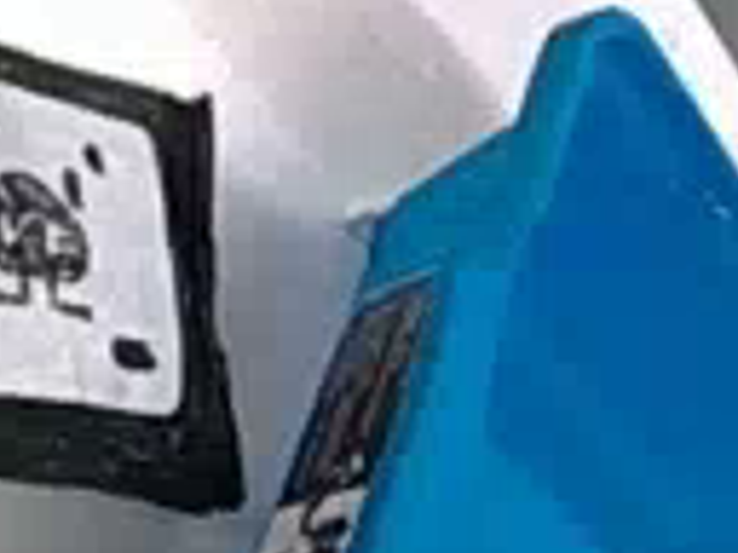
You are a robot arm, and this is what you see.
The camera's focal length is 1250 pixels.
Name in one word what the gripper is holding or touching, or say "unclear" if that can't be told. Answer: Unclear
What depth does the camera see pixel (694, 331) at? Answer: around 354 millimetres
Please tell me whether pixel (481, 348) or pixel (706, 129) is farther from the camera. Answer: pixel (706, 129)
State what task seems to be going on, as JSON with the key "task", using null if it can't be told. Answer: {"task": null}
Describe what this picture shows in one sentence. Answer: A blurry close-up shows a large blue angular object with a dark and white patch on its side, next to a white panel with a black border and a black drawing on it, against a pale surface.
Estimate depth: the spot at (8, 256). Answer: around 206 millimetres
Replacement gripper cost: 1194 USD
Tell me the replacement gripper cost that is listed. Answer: 1194 USD
